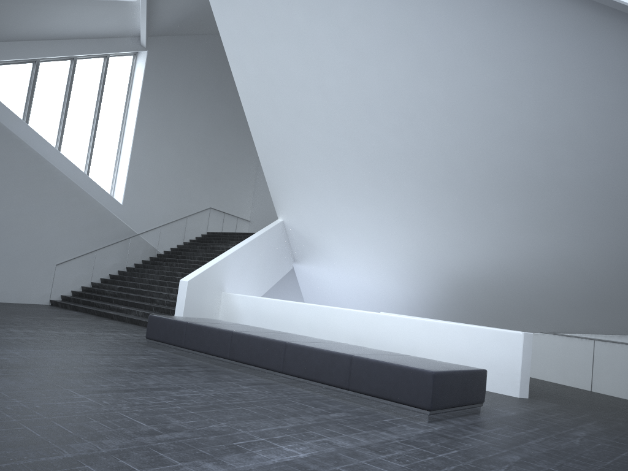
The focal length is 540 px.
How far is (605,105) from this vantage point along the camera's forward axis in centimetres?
819

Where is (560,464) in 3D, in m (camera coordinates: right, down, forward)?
(2.24, 2.08, 4.94)

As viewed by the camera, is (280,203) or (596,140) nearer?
(596,140)

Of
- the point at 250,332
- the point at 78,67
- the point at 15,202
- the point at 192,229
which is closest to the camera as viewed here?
the point at 250,332

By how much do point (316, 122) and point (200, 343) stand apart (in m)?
6.74

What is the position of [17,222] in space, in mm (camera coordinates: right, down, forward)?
(-8705, -369, 15966)

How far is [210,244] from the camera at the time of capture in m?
21.6

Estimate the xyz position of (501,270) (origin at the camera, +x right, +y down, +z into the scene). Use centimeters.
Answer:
(427, 79, 1240)

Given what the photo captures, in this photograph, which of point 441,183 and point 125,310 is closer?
point 441,183

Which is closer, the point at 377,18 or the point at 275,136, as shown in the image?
the point at 377,18

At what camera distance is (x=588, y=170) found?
913cm

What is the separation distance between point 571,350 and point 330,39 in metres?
8.59

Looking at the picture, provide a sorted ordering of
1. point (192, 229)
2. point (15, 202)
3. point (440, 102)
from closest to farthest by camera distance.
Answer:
point (440, 102)
point (15, 202)
point (192, 229)

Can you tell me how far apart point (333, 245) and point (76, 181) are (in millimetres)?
8640

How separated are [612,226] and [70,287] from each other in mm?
15698

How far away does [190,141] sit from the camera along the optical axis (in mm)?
22825

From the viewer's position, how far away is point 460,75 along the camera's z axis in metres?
9.58

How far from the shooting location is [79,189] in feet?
58.7

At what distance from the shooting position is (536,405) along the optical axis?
8491mm

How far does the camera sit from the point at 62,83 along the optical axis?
17741 mm

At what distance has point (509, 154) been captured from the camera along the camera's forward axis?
10026mm

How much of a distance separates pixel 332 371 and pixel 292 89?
8140 millimetres

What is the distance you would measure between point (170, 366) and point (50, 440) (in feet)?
13.1
